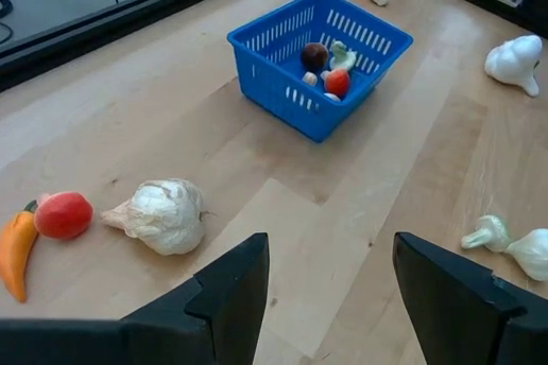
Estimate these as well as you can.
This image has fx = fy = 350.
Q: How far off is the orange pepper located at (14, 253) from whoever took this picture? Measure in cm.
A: 18.7 centimeters
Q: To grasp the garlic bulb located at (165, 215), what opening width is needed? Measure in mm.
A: 48 millimeters
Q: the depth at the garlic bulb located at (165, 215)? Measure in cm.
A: 18.7 centimeters
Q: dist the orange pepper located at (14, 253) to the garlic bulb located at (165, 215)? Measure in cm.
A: 8.6 centimeters
